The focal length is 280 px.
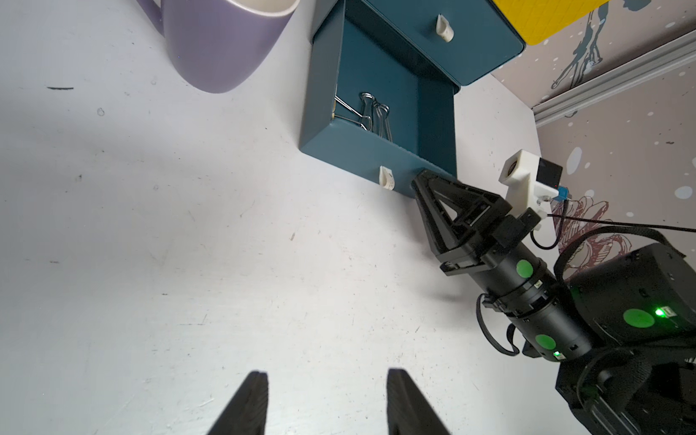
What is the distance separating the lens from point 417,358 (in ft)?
1.091

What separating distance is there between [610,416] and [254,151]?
352mm

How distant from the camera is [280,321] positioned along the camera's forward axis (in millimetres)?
242

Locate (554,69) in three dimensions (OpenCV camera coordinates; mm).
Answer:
(501, -338, 731)

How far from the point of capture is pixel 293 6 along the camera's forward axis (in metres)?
0.183

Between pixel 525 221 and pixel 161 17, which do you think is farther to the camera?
pixel 525 221

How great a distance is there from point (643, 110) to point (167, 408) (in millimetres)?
972

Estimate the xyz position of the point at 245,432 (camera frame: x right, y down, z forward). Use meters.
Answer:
(-0.025, 0.050, 0.068)

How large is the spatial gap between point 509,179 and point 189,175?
11.93 inches

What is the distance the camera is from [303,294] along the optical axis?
0.854 ft

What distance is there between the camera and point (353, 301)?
29.3 centimetres

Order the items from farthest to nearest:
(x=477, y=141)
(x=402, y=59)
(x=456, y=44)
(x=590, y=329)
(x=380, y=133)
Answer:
(x=477, y=141)
(x=402, y=59)
(x=380, y=133)
(x=456, y=44)
(x=590, y=329)

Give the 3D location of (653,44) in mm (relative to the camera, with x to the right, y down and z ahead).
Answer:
(672, -358, 677)

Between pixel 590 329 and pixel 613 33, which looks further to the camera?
pixel 613 33

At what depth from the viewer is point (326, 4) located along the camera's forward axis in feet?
1.015

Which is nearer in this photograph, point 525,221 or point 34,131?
point 34,131

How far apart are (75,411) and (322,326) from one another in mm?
175

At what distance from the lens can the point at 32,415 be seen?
144mm

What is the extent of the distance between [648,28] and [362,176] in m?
0.759

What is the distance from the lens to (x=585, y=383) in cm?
24.4

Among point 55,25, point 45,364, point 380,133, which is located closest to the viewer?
point 45,364

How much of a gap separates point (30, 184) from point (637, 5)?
951 millimetres

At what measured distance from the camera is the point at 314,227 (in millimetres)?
284
